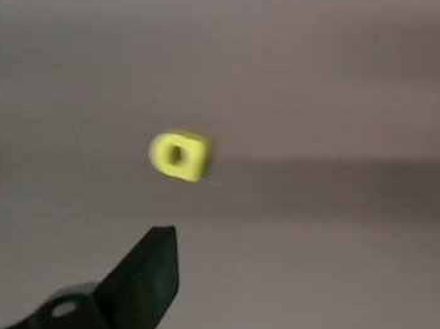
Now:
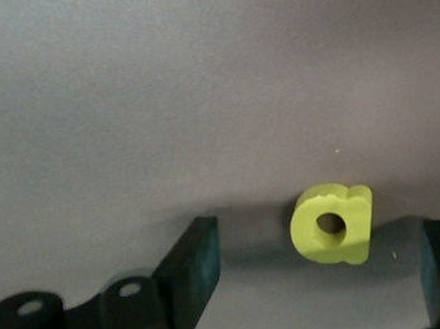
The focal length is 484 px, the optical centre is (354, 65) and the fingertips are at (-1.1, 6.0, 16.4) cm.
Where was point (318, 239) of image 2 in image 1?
[167, 160]
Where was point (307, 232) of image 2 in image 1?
[160, 153]
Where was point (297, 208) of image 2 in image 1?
[157, 138]
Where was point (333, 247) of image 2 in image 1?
[175, 166]
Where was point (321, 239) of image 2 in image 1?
[170, 160]
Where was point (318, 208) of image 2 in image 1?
[168, 141]
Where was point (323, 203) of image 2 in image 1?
[172, 139]
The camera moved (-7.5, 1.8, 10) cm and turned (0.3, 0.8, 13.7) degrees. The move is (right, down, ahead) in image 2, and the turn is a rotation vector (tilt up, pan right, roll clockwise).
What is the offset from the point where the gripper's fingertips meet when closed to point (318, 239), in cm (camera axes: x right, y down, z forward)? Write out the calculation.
Same point in image 1: (167, 160)
Lens distortion: small
Corrected for the turn = (167, 160) rotated by (-0.3, -0.8, -13.7) degrees = (187, 206)
Parallax in x = 187 - 318 = -131 px
Pixels from centre = 187 - 354 = -167 px
Depth = (focal length * move right - pixels from centre * move ahead) / parallax = (484 * (-7.5) - (-167) * 10) / (-131) = (-3630 - (-1670)) / (-131) = -1960 / (-131) = 15.0 cm
Right of the camera = (x - centre x) * depth / focal length = (318 - 354) * 15.0 / 484 = -1.1 cm
Down from the camera = (y - centre y) * depth / focal length = (239 - 65) * 15.0 / 484 = 5.4 cm
Offset = (right, down, depth) - fingertips = (-1.1, 5.4, 15.0) - (-1.1, 6.0, 16.4) = (0.0, -0.6, -1.4) cm
If I closed now, would that point be between the fingertips? yes
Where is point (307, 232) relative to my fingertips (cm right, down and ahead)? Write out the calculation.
Same point in image 1: (160, 153)
Lens distortion: small
Corrected for the turn = (160, 153) rotated by (-0.3, -0.8, -13.7) degrees = (179, 201)
Parallax in x = 179 - 307 = -128 px
Pixels from centre = 179 - 354 = -175 px
Depth = (focal length * move right - pixels from centre * move ahead) / parallax = (484 * (-7.5) - (-175) * 10) / (-128) = (-3630 - (-1750)) / (-128) = -1880 / (-128) = 14.7 cm
Right of the camera = (x - centre x) * depth / focal length = (307 - 354) * 14.7 / 484 = -1.4 cm
Down from the camera = (y - centre y) * depth / focal length = (232 - 65) * 14.7 / 484 = 5.1 cm
Offset = (right, down, depth) - fingertips = (-1.4, 5.1, 14.7) - (-1.1, 6.0, 16.4) = (-0.3, -0.9, -1.7) cm
If I closed now, would that point be between the fingertips? maybe
